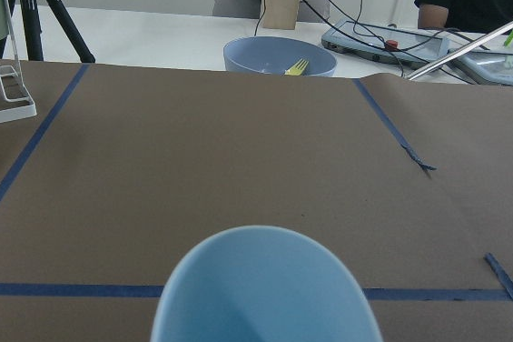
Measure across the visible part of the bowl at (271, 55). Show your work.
Actual size ≈ 19.5 cm
Edge pixels: (223, 53), (334, 58)
Apparent size = sqrt((334 - 223)^2 + (58 - 53)^2) = 111 px
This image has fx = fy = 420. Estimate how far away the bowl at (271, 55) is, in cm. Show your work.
Depth = focal length * actual size / apparent size = 420 * 19.5 / 111 = 73.8 cm
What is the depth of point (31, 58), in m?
0.695
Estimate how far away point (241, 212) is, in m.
0.361
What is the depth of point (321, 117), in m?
0.522
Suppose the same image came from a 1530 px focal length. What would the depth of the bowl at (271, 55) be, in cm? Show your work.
Depth = focal length * actual size / apparent size = 1530 * 19.5 / 111 = 268.8 cm
